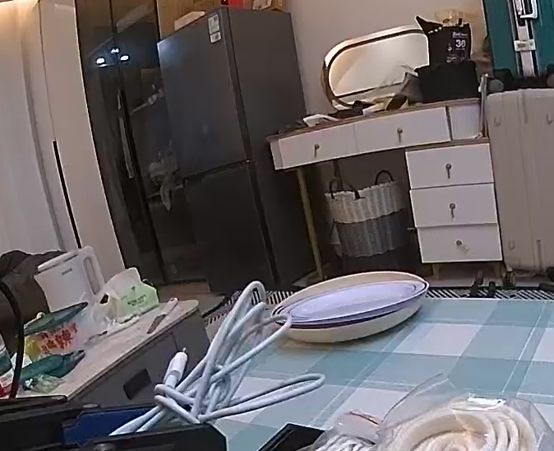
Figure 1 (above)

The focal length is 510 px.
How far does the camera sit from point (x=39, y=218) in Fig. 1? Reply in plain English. Point (x=39, y=218) in Fig. 1 has a depth from the camera of 353cm.
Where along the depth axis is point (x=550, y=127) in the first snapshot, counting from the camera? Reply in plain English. The distance between the camera and point (x=550, y=127) in the first snapshot comes out to 160cm.
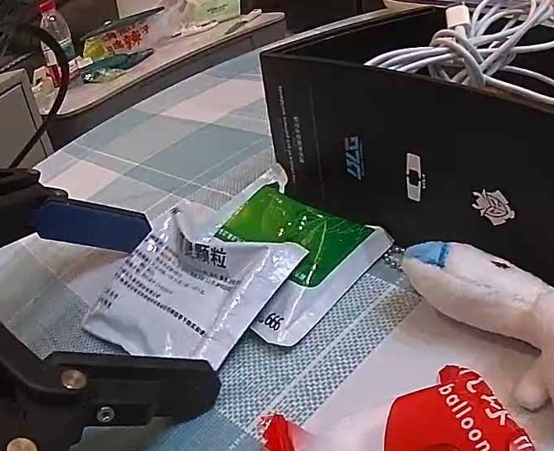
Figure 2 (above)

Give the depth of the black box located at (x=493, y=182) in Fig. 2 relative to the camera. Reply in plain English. The distance from the camera to the black box located at (x=493, y=182) in Fig. 2 is 15cm.
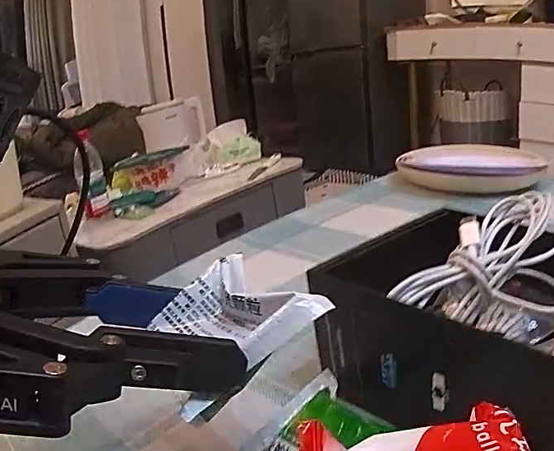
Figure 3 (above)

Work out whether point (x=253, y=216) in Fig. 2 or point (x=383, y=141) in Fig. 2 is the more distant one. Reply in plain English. From the camera's viewpoint, the farther of point (x=253, y=216) in Fig. 2 and point (x=383, y=141) in Fig. 2 is point (x=253, y=216) in Fig. 2.
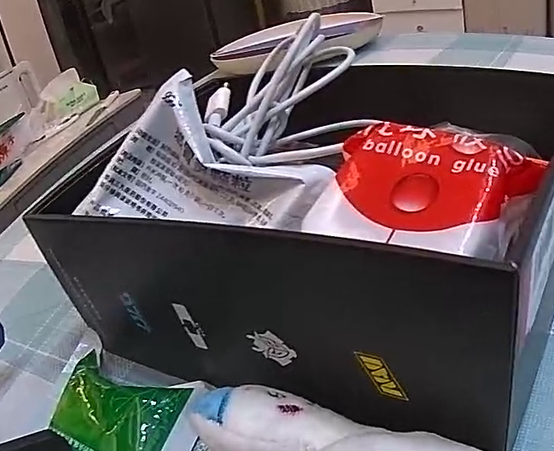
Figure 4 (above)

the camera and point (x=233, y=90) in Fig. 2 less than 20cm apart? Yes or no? no
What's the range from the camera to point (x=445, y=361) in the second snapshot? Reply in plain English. Point (x=445, y=361) in the second snapshot sits 15cm from the camera.
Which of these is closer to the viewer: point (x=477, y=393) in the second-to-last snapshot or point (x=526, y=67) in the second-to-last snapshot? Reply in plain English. Comparing point (x=477, y=393) in the second-to-last snapshot with point (x=526, y=67) in the second-to-last snapshot, the nearer to the camera is point (x=477, y=393) in the second-to-last snapshot.
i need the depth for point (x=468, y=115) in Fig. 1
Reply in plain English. Relative to the camera, point (x=468, y=115) in Fig. 1 sits at a depth of 182cm.
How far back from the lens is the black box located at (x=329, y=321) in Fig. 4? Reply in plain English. The black box located at (x=329, y=321) in Fig. 4 sits 11cm from the camera.
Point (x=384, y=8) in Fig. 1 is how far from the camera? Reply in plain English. Seen from the camera, point (x=384, y=8) in Fig. 1 lies at a depth of 232cm.
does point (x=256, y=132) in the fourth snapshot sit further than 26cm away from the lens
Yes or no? no
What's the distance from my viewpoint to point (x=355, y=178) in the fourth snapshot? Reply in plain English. The distance between the lens and point (x=355, y=178) in the fourth snapshot is 13cm.
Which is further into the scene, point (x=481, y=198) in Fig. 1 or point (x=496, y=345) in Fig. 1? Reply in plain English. Between point (x=481, y=198) in Fig. 1 and point (x=496, y=345) in Fig. 1, the object deeper in the scene is point (x=481, y=198) in Fig. 1.
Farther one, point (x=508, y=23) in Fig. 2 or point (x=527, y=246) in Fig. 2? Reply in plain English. Of the pair point (x=508, y=23) in Fig. 2 and point (x=527, y=246) in Fig. 2, the one farther out is point (x=508, y=23) in Fig. 2.
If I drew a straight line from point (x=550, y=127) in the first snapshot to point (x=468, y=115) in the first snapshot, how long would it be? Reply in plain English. From point (x=550, y=127) in the first snapshot to point (x=468, y=115) in the first snapshot it is 33cm.
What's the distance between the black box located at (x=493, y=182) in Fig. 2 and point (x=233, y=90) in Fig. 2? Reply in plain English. The actual distance between the black box located at (x=493, y=182) in Fig. 2 and point (x=233, y=90) in Fig. 2 is close to 30cm.
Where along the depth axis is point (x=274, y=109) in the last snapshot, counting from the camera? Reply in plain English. The photo places point (x=274, y=109) in the last snapshot at a depth of 18cm.
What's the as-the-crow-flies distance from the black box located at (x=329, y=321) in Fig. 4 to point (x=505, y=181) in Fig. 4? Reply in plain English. distance from the black box located at (x=329, y=321) in Fig. 4 to point (x=505, y=181) in Fig. 4 is roughly 5cm
